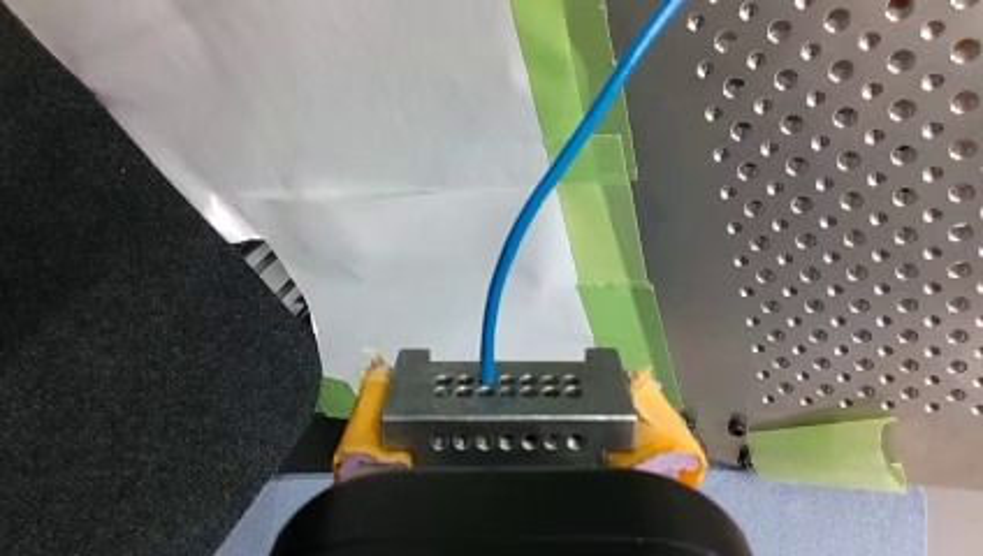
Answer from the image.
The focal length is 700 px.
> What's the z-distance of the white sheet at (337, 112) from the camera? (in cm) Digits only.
39.8
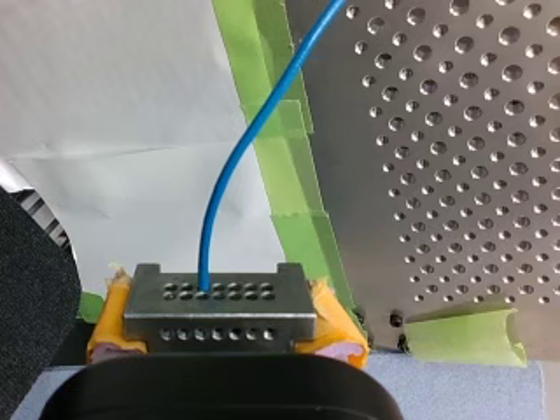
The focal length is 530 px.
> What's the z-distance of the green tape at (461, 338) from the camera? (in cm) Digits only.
39.4
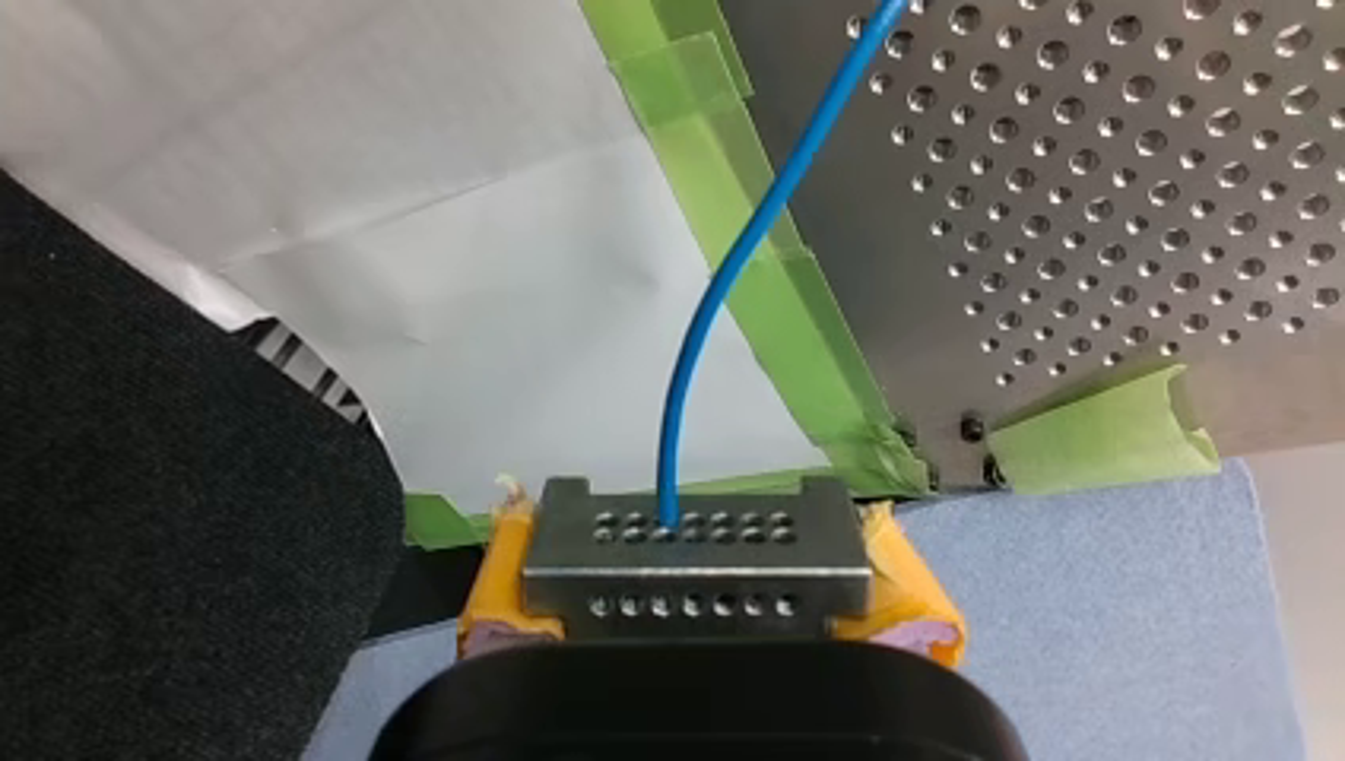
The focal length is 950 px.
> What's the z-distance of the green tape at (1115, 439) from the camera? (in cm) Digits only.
38.2
